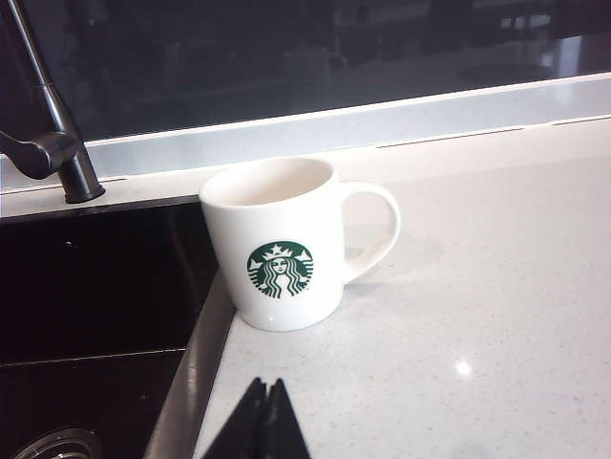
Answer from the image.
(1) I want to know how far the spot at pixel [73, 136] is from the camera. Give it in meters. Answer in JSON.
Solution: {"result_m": 0.539}
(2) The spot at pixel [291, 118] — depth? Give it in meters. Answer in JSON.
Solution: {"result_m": 0.585}
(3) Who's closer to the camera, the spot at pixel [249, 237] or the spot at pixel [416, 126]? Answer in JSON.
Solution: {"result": "spot at pixel [249, 237]"}
